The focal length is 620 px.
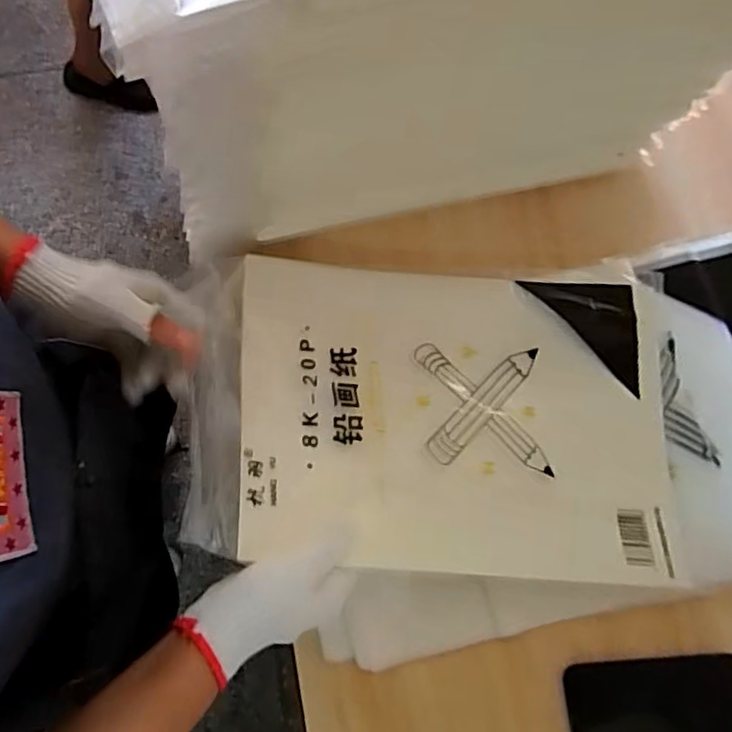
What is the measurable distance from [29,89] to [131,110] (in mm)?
258

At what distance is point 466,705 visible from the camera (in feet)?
1.747

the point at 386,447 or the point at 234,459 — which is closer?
the point at 234,459

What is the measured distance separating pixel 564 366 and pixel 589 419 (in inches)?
1.92

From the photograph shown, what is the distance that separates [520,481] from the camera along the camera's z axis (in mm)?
533

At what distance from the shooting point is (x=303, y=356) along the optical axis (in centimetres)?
51.4

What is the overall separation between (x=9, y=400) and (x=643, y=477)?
0.503 m

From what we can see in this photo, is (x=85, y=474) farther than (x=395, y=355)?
No

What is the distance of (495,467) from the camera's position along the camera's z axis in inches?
20.89

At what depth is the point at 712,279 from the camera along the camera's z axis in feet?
2.119

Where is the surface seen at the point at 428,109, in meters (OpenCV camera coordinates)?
(0.034, -0.165, 0.416)

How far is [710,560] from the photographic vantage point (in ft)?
1.892

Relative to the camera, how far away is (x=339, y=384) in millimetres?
514

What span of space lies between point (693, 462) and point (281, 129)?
1.488ft

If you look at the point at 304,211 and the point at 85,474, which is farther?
the point at 304,211

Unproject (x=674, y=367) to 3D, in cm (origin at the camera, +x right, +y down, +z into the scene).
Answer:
(25.9, 0.1, 62.2)

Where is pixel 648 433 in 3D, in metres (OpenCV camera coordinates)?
(0.228, 0.057, 0.594)

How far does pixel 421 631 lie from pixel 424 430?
0.156 meters

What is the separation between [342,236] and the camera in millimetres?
584

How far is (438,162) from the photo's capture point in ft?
1.636

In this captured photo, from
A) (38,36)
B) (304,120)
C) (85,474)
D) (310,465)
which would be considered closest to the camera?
(304,120)

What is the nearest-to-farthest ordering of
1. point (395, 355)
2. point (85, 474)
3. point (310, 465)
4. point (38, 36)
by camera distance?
point (85, 474)
point (310, 465)
point (395, 355)
point (38, 36)

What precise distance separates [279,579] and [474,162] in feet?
1.172
